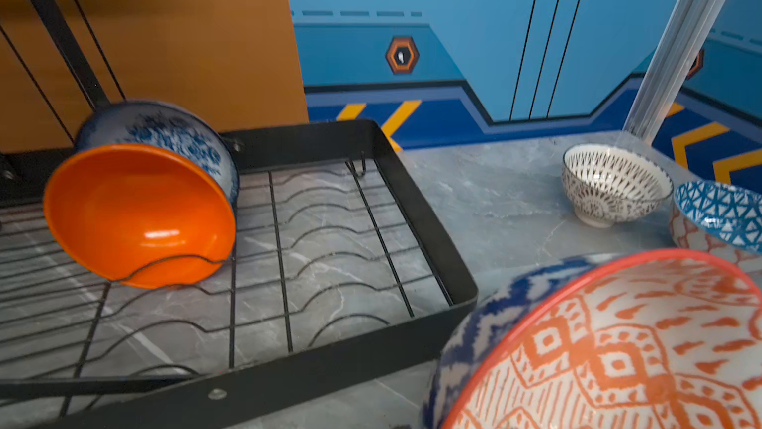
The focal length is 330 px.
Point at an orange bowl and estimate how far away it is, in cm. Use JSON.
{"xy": [136, 207], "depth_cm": 26.0}
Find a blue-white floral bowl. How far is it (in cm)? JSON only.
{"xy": [133, 122], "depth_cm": 26.9}
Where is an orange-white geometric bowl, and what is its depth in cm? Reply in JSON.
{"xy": [607, 423], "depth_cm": 13.3}
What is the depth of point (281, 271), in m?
0.280
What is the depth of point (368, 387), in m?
0.240
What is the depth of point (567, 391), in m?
0.133
